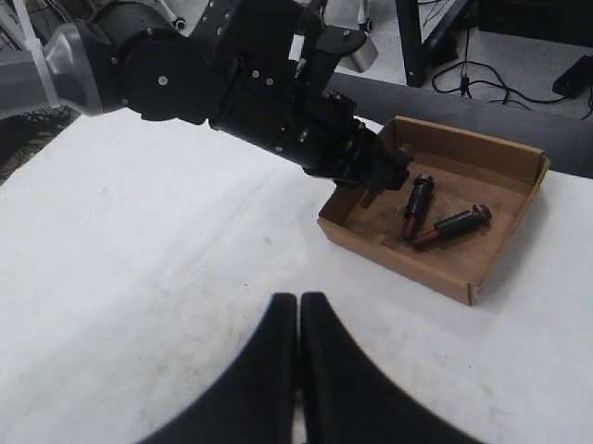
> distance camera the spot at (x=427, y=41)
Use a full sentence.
The distance from the camera to the spot at (x=427, y=41) is 1698 mm.
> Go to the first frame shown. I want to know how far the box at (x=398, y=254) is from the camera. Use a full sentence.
Seen from the camera, the box at (x=398, y=254) lies at a depth of 387 mm.
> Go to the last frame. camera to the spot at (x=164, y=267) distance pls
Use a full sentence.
The spot at (x=164, y=267) has a depth from the camera of 506 mm.
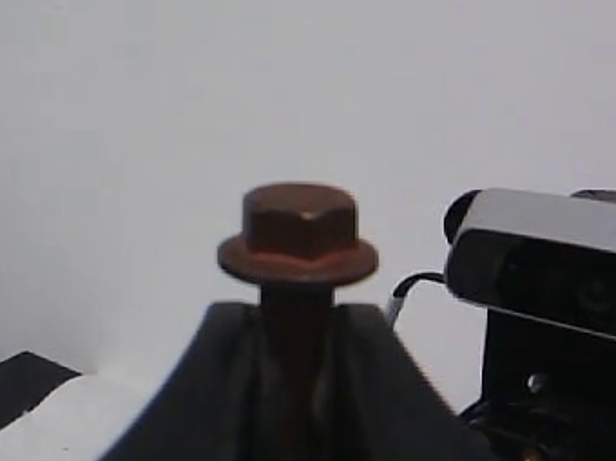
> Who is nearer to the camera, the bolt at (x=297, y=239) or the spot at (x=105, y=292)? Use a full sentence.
When the bolt at (x=297, y=239) and the spot at (x=105, y=292) are compared by distance to the camera, the closer is the bolt at (x=297, y=239).
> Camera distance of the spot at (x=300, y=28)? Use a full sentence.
Along the camera's viewing axis, the spot at (x=300, y=28) is 659 mm out.
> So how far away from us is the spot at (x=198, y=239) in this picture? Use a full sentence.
The spot at (x=198, y=239) lies at roughly 736 mm from the camera.
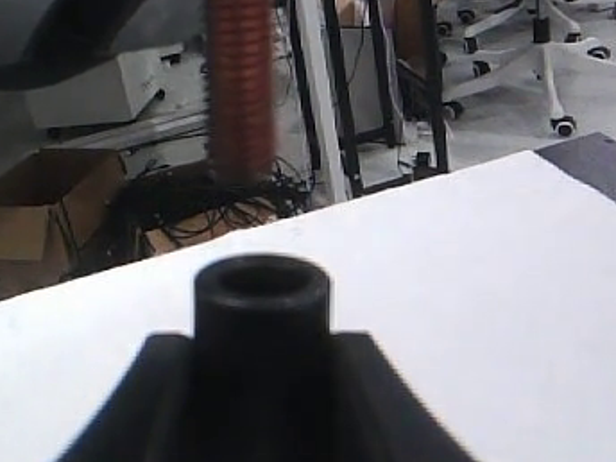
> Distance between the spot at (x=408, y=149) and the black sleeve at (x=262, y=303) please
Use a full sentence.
Taking depth into account, the spot at (x=408, y=149) and the black sleeve at (x=262, y=303) are 2456 mm apart.
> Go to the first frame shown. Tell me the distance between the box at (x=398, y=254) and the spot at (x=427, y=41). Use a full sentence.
The 3D distance between the box at (x=398, y=254) and the spot at (x=427, y=41) comes to 1512 mm.
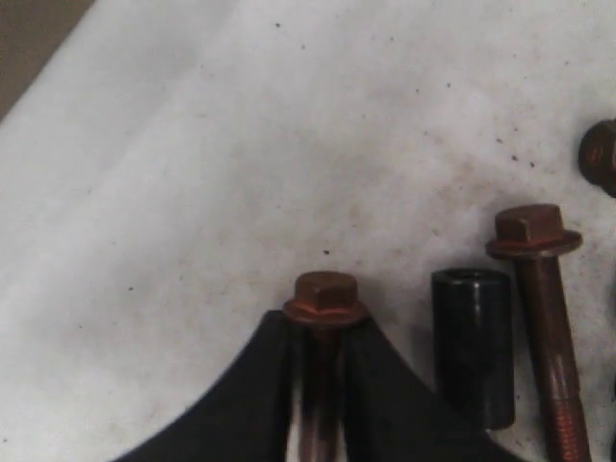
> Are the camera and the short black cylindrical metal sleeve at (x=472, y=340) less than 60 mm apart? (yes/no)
No
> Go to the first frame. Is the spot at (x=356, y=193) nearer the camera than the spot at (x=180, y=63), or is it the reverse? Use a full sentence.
Of the spot at (x=356, y=193) and the spot at (x=180, y=63), the camera is closer to the spot at (x=180, y=63).
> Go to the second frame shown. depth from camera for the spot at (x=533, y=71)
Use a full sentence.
The depth of the spot at (x=533, y=71) is 606 mm.
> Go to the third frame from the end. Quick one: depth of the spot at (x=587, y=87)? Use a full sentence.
Relative to the camera, the spot at (x=587, y=87) sits at a depth of 597 mm.
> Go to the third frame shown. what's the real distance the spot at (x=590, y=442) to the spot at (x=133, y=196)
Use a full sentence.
The direct distance between the spot at (x=590, y=442) and the spot at (x=133, y=196) works out to 1746 mm.
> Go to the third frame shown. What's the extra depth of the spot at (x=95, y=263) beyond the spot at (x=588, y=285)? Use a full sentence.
The front-to-back separation from the spot at (x=588, y=285) back to the spot at (x=95, y=263) is 1424 mm.
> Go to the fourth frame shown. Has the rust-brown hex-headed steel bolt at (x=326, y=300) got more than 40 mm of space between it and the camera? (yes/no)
Yes
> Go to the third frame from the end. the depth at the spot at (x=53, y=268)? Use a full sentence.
The estimated depth of the spot at (x=53, y=268) from the camera is 794 mm.
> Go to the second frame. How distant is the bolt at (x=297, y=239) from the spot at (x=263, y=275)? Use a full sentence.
The distance separating the spot at (x=263, y=275) and the bolt at (x=297, y=239) is roughly 6 mm.
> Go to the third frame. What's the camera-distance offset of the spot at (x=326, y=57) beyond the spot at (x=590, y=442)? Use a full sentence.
The depth gap between the spot at (x=590, y=442) and the farther spot at (x=326, y=57) is 1442 mm.
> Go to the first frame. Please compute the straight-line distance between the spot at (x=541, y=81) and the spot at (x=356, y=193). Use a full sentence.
The real-world distance between the spot at (x=541, y=81) and the spot at (x=356, y=193) is approximately 1340 mm.
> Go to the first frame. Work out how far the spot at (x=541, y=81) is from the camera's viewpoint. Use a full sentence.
From the lens, the spot at (x=541, y=81) is about 1518 mm away.
